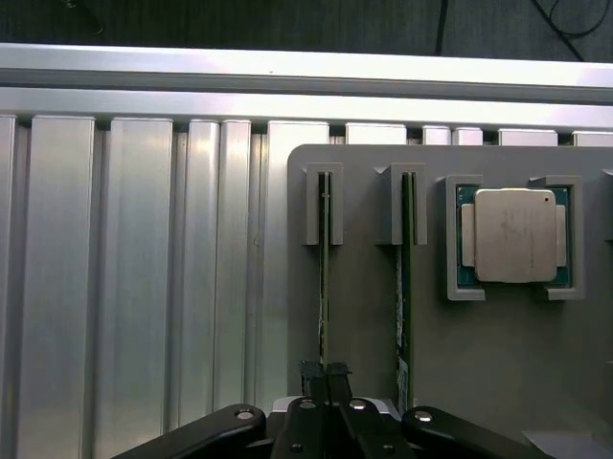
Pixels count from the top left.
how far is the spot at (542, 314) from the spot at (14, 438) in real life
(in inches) 10.4 inches
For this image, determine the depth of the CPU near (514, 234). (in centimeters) 17.0 centimeters
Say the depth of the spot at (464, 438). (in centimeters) 9.2 centimeters
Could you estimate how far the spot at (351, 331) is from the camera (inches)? 7.1 inches
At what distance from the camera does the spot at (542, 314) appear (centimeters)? 18.3 centimeters
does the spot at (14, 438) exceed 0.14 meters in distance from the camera yes
